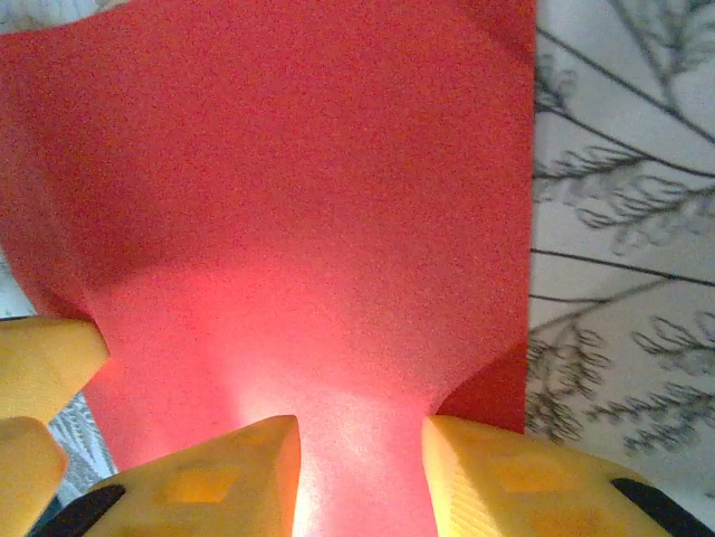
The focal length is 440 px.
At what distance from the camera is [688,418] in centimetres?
6.3

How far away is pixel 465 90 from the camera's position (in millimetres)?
60

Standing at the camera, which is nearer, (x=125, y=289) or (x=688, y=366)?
(x=688, y=366)

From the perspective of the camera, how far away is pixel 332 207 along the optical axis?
8.0 centimetres

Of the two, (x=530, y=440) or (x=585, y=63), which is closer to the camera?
(x=585, y=63)

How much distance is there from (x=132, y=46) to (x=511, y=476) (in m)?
0.109

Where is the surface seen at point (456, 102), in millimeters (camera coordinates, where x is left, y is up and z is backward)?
(-13, 23, -61)

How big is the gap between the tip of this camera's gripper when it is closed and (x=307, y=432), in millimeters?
27

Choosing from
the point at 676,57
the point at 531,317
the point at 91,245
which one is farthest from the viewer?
the point at 91,245

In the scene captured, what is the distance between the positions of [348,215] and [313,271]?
1.6 centimetres

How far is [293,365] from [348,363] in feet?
0.057

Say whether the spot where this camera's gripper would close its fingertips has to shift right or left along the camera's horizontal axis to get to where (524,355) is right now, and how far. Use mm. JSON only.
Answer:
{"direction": "right", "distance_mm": 26}

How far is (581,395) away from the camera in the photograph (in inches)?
2.77

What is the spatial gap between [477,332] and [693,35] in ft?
0.160

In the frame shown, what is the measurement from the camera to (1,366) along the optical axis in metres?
0.142

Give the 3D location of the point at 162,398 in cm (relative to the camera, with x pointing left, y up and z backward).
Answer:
(7.0, -4.6, -15.3)

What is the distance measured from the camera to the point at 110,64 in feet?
0.313

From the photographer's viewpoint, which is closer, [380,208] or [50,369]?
[380,208]

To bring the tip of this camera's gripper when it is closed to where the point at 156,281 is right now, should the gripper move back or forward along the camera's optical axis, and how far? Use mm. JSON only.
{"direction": "forward", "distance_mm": 29}

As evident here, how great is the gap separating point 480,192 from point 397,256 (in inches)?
0.76

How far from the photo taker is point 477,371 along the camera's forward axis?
0.078 metres

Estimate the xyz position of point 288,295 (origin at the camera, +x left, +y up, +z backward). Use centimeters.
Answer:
(1.6, -0.6, -9.6)

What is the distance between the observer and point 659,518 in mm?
54

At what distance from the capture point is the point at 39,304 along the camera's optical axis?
0.579ft

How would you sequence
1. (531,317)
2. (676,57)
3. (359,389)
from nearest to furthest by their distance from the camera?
1. (676,57)
2. (531,317)
3. (359,389)

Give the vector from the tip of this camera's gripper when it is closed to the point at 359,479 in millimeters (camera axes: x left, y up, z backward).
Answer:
(2, -18, -18)
